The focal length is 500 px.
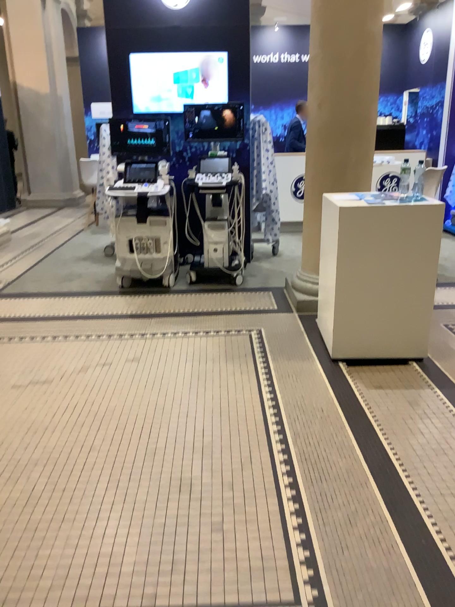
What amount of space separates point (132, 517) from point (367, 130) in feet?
10.3

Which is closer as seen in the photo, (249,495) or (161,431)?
(249,495)

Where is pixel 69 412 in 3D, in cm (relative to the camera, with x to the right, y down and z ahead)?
(-84, 62, 269)

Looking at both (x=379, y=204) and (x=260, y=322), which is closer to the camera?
(x=379, y=204)

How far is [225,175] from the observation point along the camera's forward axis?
4.73 metres

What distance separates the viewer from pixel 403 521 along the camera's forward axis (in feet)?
6.20

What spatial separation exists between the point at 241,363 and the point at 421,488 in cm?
144

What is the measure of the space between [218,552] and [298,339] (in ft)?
6.60

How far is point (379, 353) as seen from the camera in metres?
3.20

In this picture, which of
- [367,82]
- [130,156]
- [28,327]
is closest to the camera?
[367,82]

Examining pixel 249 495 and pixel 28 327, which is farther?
pixel 28 327

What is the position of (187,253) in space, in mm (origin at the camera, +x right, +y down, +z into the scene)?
(-386, -424, 4957)

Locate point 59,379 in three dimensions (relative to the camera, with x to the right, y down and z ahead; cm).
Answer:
(-102, 50, 308)

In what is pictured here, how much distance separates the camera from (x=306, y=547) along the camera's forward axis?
1.78m

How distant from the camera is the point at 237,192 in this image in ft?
15.8

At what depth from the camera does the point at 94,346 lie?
3.59m

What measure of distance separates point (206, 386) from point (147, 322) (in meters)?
1.20

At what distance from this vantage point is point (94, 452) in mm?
2344

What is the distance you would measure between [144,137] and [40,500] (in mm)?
3500

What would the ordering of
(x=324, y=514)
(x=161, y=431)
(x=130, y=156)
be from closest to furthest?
(x=324, y=514)
(x=161, y=431)
(x=130, y=156)

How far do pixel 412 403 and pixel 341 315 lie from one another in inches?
26.2

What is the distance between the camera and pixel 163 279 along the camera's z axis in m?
4.80

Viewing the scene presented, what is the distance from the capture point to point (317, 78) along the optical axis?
148 inches
